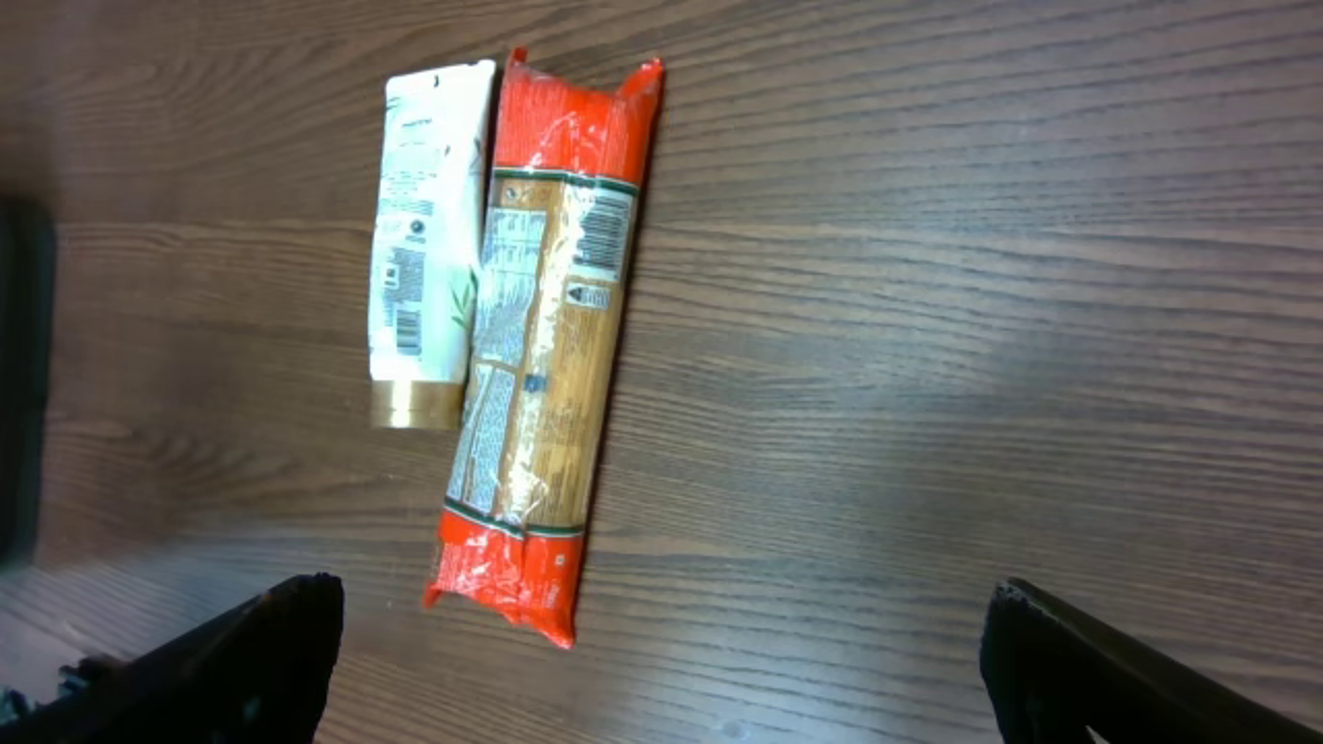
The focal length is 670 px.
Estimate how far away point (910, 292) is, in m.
0.31
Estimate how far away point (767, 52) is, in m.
0.33
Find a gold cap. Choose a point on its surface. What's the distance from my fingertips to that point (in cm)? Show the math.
Where the fingertips would meet: pixel (653, 615), depth ≈ 9.5 cm
Gold cap: pixel (418, 406), depth ≈ 35.9 cm
Ahead = object depth - fingertip depth = 35.9 - 9.5 = 26.4 cm
Right of the fingertips ≈ -12.7 cm
Down from the fingertips ≈ -1.5 cm
Total distance = √(ahead² + right² + down²) = √(26.4² + (-12.7)² + (-1.5)²) = 29.3 cm
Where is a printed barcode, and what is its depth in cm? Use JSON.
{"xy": [600, 234], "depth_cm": 33.4}
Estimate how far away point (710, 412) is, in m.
0.34
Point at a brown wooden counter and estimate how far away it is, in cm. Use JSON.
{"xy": [993, 311], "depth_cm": 29.3}
